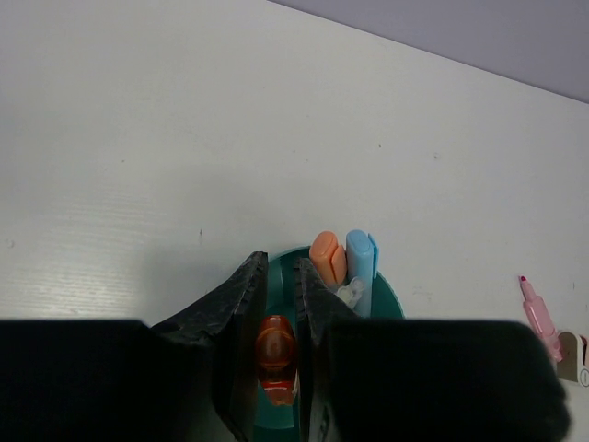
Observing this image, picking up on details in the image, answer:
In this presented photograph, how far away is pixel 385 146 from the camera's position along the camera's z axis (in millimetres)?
417

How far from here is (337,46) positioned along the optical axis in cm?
41.8

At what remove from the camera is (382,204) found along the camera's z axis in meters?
0.402

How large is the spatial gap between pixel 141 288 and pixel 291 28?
0.315 m

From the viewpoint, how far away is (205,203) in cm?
33.1

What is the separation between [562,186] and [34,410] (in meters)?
0.651

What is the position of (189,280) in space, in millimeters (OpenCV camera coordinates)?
(-92, 49, 314)

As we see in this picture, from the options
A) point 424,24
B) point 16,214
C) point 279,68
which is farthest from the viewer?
point 424,24

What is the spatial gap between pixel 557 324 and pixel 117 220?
542mm

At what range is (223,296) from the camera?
3.85 inches

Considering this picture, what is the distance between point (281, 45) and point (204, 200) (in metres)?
0.194

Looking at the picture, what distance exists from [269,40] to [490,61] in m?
0.316

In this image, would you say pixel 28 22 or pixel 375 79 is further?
pixel 375 79

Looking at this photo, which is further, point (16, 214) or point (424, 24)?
point (424, 24)

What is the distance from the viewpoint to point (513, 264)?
0.461 metres

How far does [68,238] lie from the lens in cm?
28.5

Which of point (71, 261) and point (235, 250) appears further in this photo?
point (235, 250)

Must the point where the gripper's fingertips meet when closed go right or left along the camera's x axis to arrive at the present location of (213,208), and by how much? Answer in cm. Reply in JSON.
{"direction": "left", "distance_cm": 6.8}

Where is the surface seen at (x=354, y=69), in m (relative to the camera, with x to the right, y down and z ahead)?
(0.070, -0.181, 0.421)

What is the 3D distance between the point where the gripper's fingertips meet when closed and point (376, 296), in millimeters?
158

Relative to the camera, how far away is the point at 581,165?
1.807 feet

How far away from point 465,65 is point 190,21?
36.6 cm

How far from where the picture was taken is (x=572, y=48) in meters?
0.465

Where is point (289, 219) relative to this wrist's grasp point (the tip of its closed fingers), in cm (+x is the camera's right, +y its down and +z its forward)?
(0.1, -2.1, 20.9)

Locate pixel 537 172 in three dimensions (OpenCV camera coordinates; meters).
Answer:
(0.345, -0.073, 0.509)

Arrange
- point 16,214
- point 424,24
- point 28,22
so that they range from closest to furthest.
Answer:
point 16,214
point 28,22
point 424,24

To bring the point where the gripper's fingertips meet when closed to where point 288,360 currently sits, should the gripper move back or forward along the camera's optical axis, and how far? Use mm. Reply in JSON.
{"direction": "back", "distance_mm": 46}
